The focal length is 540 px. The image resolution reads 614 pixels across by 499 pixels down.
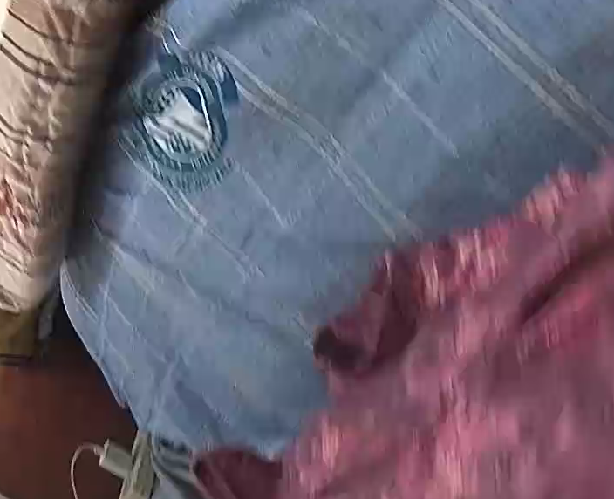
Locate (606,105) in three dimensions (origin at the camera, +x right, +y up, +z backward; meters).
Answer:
(0.172, 0.099, -0.285)

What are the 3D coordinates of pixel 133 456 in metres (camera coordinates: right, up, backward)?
(-0.291, -0.308, -0.790)

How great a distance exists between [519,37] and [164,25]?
0.30 m

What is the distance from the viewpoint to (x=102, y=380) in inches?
35.50

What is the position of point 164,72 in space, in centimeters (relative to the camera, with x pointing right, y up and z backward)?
(-13.8, 17.0, -47.6)

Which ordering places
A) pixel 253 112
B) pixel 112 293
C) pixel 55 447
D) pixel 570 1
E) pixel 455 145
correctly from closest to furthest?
pixel 570 1 → pixel 455 145 → pixel 253 112 → pixel 112 293 → pixel 55 447

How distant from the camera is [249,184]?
482 millimetres

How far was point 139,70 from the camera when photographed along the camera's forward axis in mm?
489

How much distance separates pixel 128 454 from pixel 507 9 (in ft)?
2.59

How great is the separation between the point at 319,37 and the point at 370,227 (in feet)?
0.51

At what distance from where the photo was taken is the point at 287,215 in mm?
467

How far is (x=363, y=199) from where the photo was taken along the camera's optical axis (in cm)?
41.7

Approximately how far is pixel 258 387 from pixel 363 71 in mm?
353

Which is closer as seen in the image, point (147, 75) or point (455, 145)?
point (455, 145)

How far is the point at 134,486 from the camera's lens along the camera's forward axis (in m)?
0.73

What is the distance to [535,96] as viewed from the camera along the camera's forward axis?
31.1 cm

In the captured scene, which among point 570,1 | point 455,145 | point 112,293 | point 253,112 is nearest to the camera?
point 570,1

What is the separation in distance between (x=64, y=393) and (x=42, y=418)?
0.06m

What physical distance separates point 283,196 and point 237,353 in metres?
0.20

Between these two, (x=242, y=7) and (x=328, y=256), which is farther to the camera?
(x=328, y=256)

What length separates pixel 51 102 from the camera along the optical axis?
46.7 centimetres

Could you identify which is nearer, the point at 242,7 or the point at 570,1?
the point at 570,1

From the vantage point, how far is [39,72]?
1.458 ft
